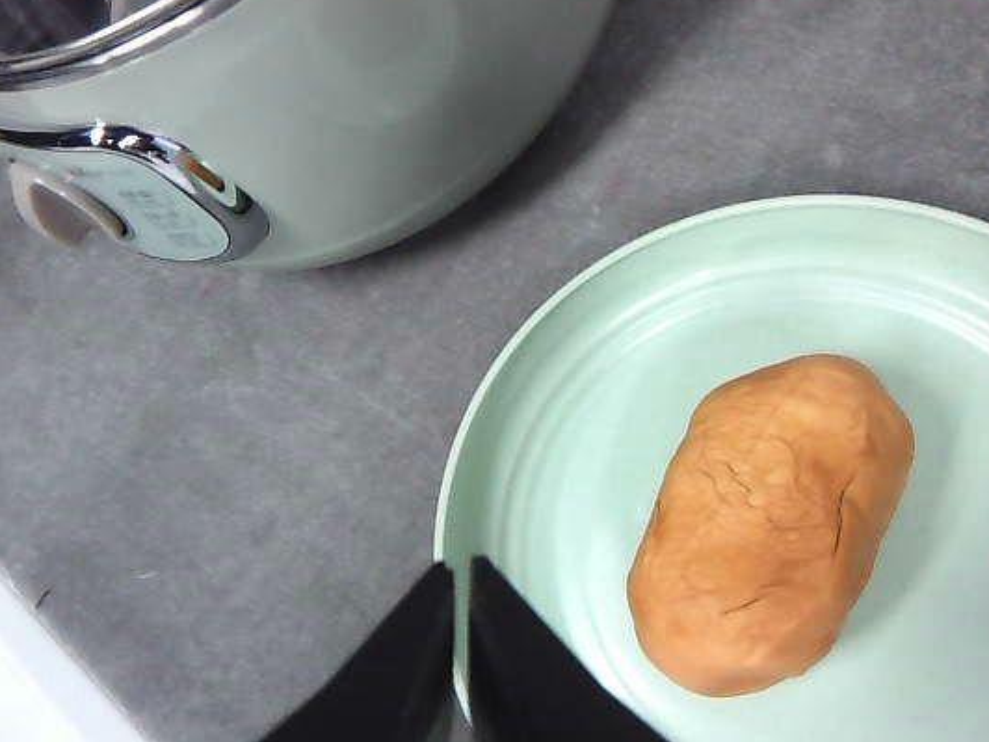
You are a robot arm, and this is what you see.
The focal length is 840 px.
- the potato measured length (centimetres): 8.9
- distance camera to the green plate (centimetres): 21.7
